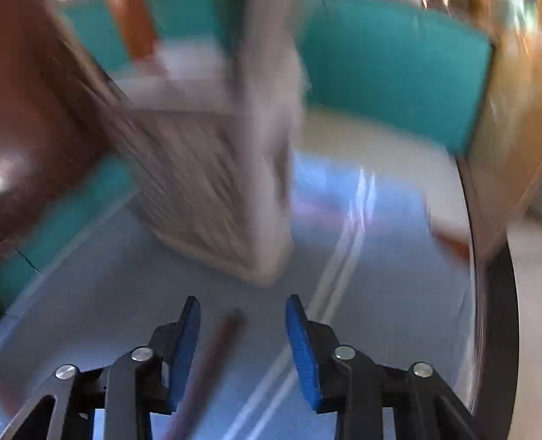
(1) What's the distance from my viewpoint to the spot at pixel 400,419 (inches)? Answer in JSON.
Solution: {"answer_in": 2.2}
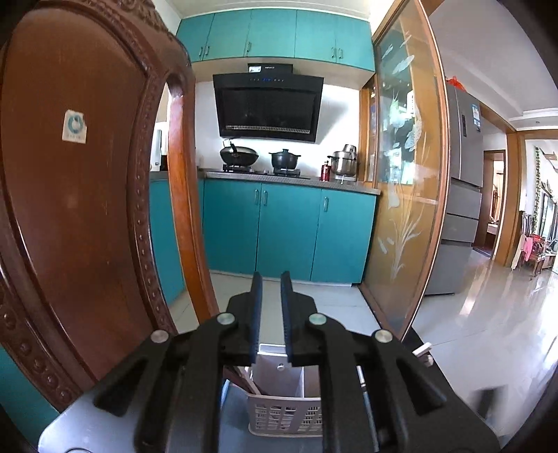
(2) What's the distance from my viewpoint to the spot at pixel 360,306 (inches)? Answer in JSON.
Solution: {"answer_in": 53.5}
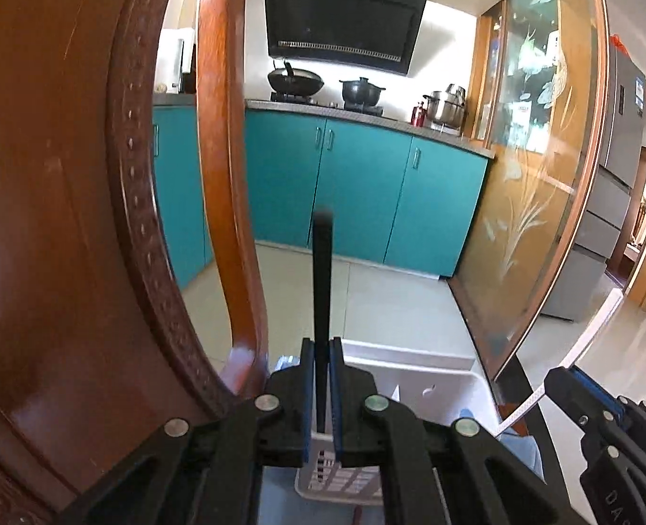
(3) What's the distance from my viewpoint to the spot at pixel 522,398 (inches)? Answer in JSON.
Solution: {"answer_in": 34.9}
